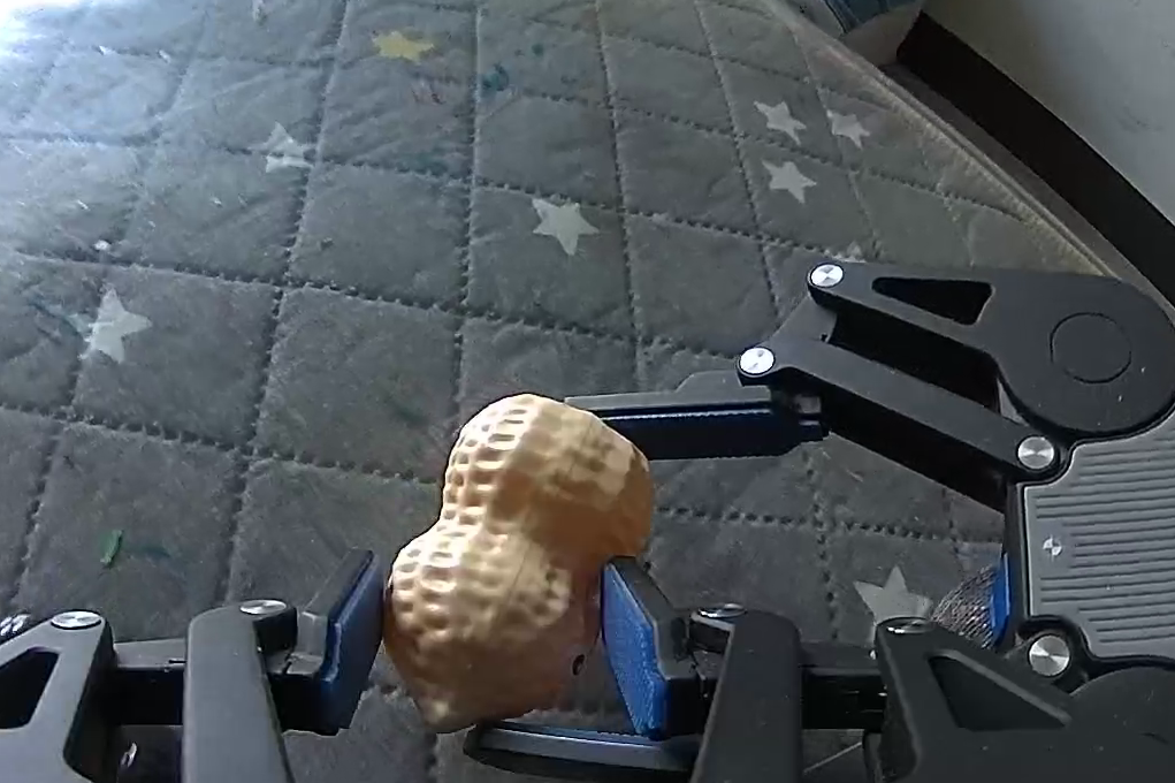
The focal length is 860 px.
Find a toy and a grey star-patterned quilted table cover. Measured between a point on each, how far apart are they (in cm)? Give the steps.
Toy: pixel (489, 600), depth ≈ 15.3 cm
Grey star-patterned quilted table cover: pixel (138, 236), depth ≈ 24.7 cm
Difference across the image ≈ 13.7 cm
Depth difference = 24.7 − 15.3 = 9.4 cm
Total distance = √(difference across the image² + depth difference²) = √(13.7² + 9.4²) = 16.6 cm
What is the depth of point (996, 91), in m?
1.571
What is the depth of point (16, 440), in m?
0.203
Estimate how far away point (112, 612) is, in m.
0.183
